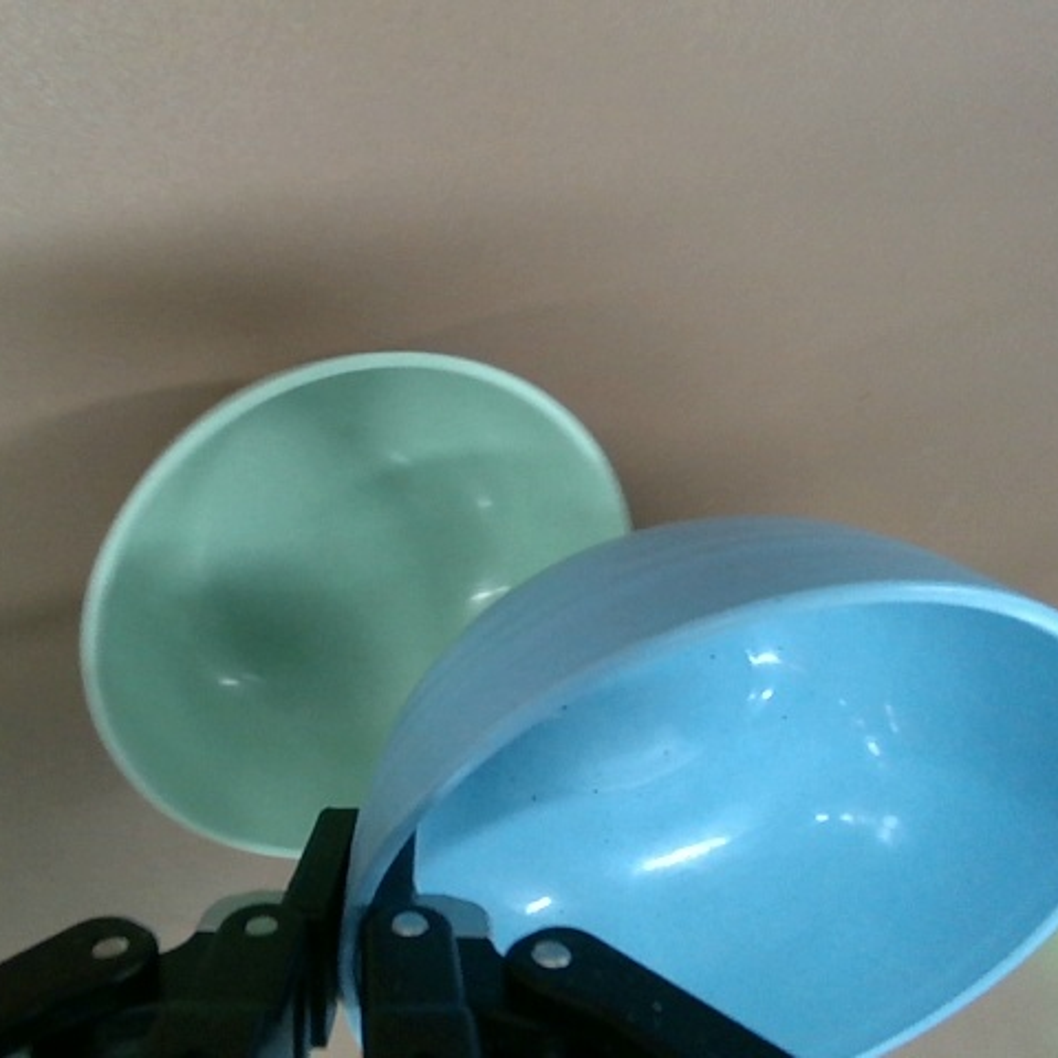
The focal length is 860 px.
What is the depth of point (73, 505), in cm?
22.6
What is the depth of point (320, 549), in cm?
25.0
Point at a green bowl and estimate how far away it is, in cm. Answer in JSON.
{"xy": [331, 523], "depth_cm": 24.8}
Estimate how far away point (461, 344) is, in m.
0.25
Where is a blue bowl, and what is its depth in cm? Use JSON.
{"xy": [792, 759], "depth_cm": 17.2}
